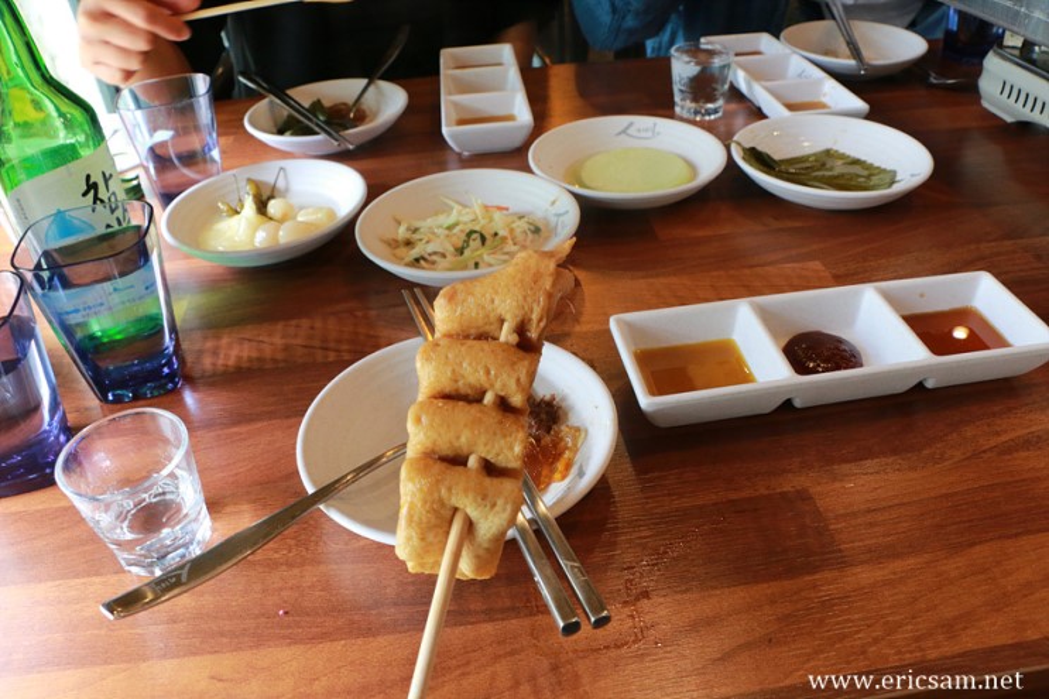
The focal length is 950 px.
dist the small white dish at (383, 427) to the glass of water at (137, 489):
11.2 centimeters.
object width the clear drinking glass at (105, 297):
6.1 centimeters.
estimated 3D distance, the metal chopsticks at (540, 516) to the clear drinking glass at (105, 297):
23.8 centimeters.
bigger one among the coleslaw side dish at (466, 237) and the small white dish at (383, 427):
The small white dish.
